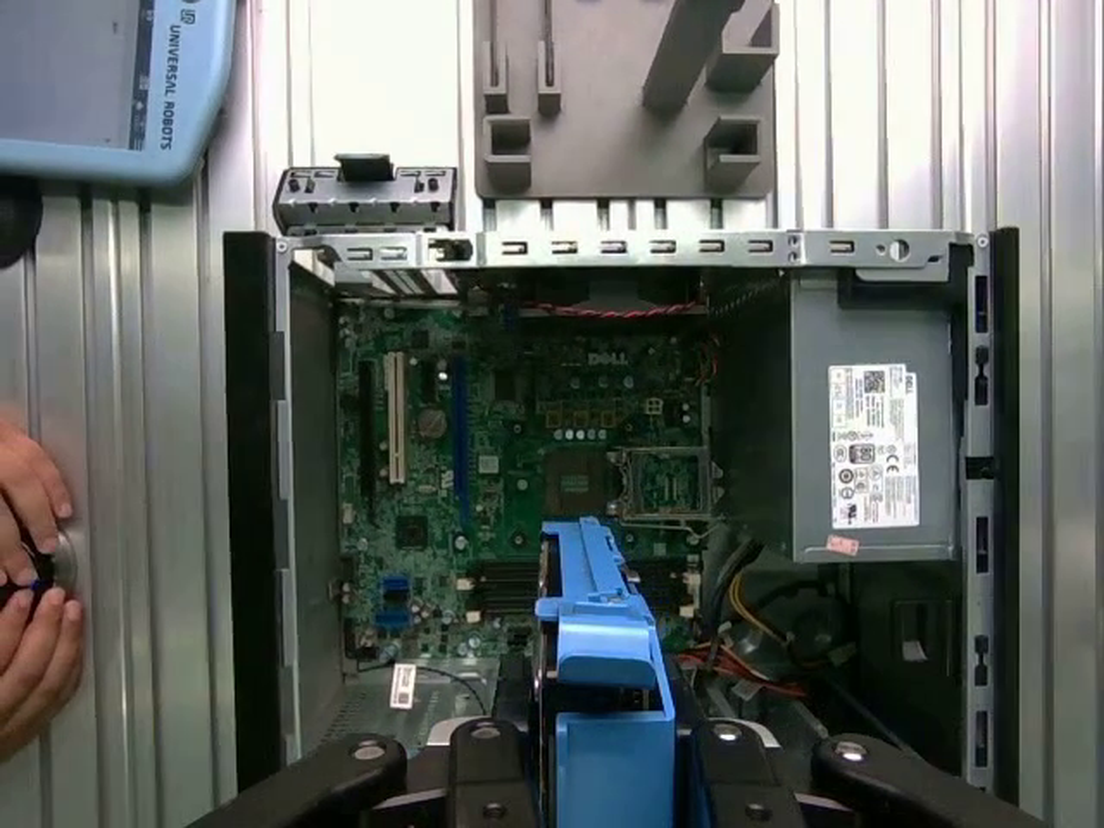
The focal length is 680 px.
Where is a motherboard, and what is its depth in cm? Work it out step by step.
Location: (492, 423)
Edges: (340, 480), (716, 471)
Apparent size = √((716 - 340)² + (480 - 471)²) = 376 px
Actual size ≈ 24.9 cm
Depth = focal length × actual size / apparent size = 680 × 24.9 / 376 = 45.0 cm
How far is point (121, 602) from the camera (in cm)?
47.4
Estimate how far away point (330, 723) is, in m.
0.408
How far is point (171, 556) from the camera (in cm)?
47.4
